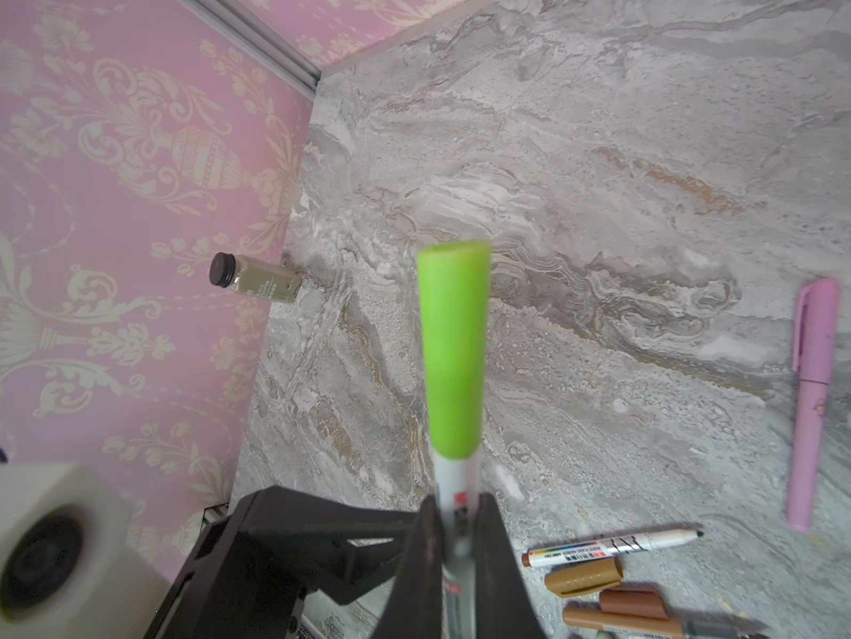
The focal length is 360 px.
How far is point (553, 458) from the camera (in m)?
0.295
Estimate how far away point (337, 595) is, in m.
0.166
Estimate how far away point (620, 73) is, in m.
0.316
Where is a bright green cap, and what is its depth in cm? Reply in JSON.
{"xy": [454, 266], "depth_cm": 5.4}
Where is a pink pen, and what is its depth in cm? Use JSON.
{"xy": [816, 313], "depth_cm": 21.3}
